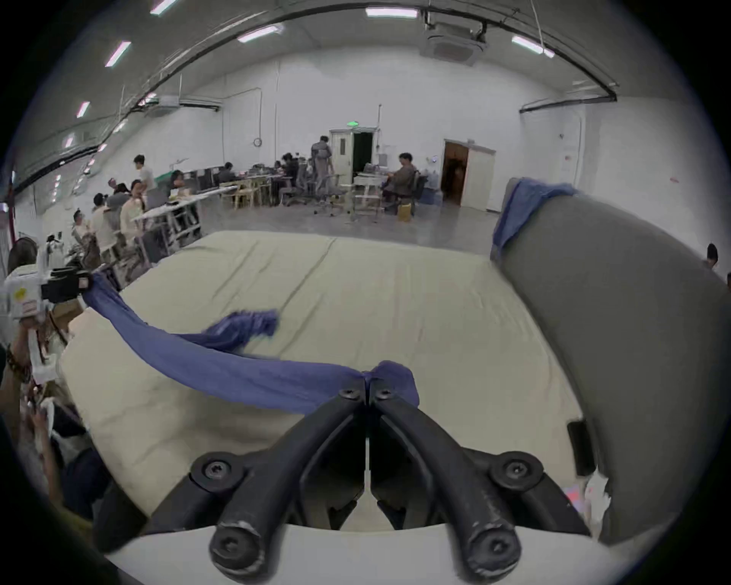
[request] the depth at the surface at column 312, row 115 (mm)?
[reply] 5205 mm
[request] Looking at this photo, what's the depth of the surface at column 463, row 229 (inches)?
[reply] 149.5 in
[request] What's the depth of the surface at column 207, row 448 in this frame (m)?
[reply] 0.275 m
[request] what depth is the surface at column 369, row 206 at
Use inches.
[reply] 161.6 in
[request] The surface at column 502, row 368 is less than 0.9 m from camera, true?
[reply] Yes
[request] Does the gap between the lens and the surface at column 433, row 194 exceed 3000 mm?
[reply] Yes
